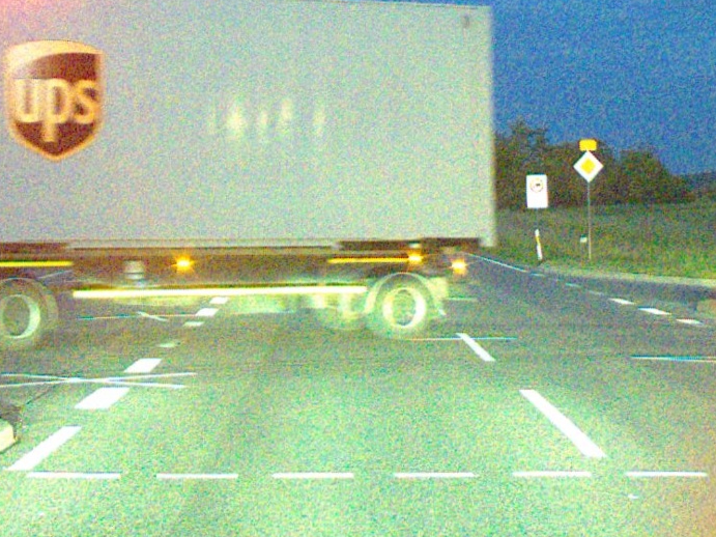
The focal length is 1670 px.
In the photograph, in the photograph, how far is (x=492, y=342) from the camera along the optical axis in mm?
20079

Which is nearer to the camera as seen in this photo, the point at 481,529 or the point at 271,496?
the point at 481,529

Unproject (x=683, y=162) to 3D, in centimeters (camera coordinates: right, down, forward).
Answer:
(889, -276, 4566)

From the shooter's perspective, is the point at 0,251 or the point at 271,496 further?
the point at 0,251

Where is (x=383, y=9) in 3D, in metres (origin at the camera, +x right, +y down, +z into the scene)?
(0.32, -3.00, 20.27)

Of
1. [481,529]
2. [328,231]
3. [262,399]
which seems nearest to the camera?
[481,529]

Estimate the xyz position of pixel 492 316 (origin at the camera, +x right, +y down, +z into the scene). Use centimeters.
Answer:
(203, 68, 2517)

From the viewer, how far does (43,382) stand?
15.2m

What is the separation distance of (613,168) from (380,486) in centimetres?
3729

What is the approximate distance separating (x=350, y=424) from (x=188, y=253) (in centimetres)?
828

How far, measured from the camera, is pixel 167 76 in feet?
63.3

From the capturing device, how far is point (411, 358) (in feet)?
58.9

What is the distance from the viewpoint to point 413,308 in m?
20.7

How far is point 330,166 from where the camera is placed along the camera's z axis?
20.0 metres

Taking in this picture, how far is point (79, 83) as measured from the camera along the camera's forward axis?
18.9 metres

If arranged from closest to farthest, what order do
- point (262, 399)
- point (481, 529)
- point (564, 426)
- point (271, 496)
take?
point (481, 529) < point (271, 496) < point (564, 426) < point (262, 399)

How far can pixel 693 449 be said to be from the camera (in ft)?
36.2

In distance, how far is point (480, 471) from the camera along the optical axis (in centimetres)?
1005

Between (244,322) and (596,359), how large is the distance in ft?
22.7

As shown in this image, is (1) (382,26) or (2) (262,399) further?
(1) (382,26)

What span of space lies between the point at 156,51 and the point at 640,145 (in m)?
28.3

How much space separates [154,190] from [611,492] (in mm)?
10801

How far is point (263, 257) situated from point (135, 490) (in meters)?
11.4
